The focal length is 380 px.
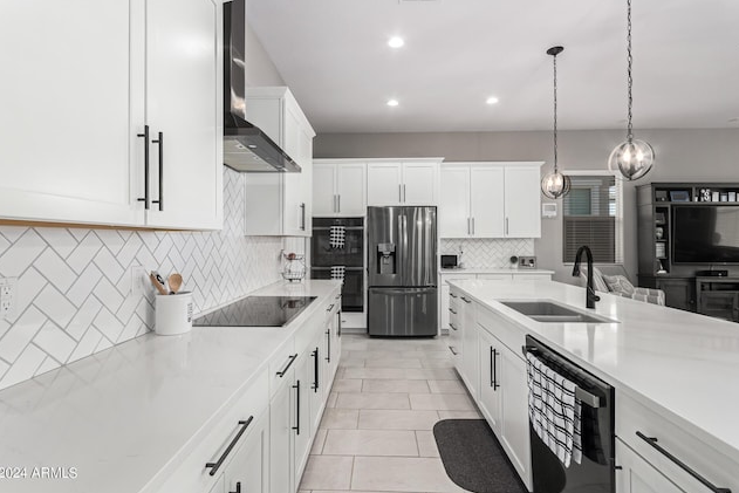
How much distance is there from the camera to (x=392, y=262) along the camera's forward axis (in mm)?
5129

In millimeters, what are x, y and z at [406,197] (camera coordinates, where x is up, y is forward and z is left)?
(687, 5321, -524)

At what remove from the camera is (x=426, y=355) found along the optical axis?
4.35m

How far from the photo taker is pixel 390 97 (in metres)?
4.54

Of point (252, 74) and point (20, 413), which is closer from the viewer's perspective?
point (20, 413)

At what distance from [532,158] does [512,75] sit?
2146 mm

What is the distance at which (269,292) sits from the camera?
300 centimetres

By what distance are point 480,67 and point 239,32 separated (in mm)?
2679

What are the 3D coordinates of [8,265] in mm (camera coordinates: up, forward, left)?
(-50, 1011, 956)

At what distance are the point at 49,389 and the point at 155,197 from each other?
0.57 metres

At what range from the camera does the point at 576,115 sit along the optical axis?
520 cm

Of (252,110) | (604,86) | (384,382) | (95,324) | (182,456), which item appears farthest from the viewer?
(604,86)

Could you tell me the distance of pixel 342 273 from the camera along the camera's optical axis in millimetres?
5170

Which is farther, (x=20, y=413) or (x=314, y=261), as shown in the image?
(x=314, y=261)

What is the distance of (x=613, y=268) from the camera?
5749mm

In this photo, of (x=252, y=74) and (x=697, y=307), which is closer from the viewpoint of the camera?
(x=252, y=74)

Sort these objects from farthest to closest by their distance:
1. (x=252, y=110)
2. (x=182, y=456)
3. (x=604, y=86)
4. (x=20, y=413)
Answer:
(x=604, y=86) → (x=252, y=110) → (x=20, y=413) → (x=182, y=456)

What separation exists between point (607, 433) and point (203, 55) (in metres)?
1.92

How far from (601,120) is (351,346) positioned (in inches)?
184

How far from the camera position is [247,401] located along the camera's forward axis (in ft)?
3.59

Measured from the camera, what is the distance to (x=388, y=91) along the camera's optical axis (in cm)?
437

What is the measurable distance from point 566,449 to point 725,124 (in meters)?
6.74

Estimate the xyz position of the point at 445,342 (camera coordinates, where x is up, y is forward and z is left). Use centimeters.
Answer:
(-123, 489, -98)
